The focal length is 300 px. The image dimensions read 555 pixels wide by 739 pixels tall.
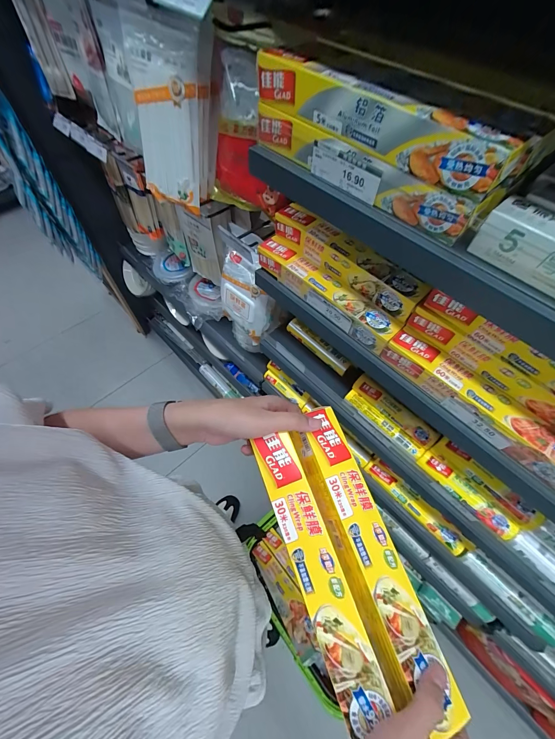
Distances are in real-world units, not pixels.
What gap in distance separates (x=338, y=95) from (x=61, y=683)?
530 millimetres

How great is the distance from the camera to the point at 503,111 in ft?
0.94

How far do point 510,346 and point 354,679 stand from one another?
41.5 cm

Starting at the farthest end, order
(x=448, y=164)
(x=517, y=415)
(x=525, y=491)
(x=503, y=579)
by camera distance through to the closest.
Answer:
1. (x=503, y=579)
2. (x=525, y=491)
3. (x=517, y=415)
4. (x=448, y=164)

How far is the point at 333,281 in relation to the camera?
1.794 feet

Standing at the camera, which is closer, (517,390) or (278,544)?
(517,390)

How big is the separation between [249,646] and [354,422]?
0.47 m

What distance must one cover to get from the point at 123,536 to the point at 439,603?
3.901 ft

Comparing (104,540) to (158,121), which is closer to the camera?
(104,540)

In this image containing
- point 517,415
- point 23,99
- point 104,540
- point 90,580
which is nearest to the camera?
point 90,580

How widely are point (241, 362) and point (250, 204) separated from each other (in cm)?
58.7

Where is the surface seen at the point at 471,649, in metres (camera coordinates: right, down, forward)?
(0.646, 0.934, 1.001)

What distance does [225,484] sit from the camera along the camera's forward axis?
1.32 m

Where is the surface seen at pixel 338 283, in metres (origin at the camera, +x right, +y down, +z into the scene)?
(0.111, -0.157, 0.547)

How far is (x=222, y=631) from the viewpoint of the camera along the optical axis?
11.93 inches

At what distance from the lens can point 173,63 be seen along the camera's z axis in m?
0.53

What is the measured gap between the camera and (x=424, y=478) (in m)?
0.65

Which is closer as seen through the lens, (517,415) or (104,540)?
(104,540)

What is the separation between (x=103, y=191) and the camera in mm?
1118

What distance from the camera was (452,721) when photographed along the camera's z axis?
26.9 cm

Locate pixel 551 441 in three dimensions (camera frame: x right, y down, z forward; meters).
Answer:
(0.364, 0.096, 0.400)

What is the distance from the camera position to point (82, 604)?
208mm

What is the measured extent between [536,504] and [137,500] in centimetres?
57.3
